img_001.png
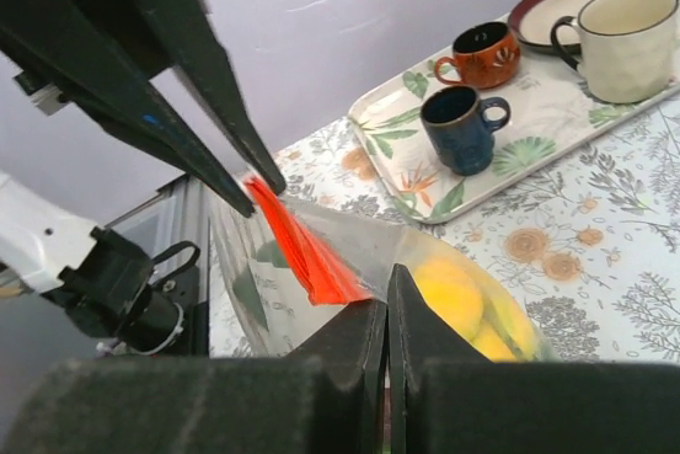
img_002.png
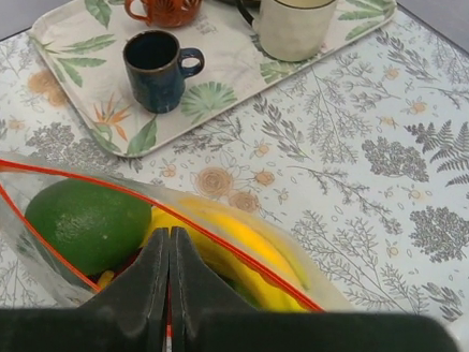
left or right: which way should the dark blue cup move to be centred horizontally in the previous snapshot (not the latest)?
Left

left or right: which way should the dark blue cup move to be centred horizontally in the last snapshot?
Right

